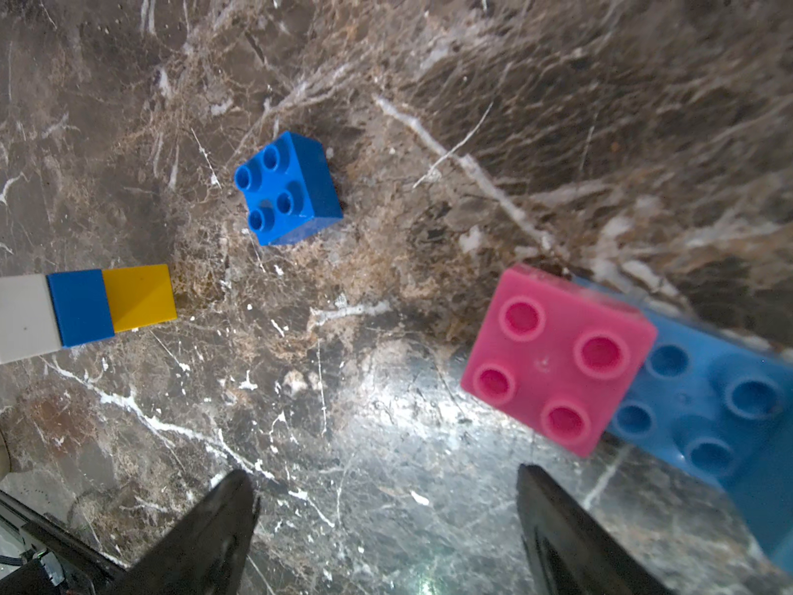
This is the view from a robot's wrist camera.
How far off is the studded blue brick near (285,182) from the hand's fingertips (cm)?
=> 10.3 cm
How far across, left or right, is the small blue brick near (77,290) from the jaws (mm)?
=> left: 144 mm
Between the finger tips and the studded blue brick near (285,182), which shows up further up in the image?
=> the studded blue brick near (285,182)
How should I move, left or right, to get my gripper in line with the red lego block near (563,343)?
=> right
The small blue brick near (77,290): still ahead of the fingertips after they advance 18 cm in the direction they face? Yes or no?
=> no
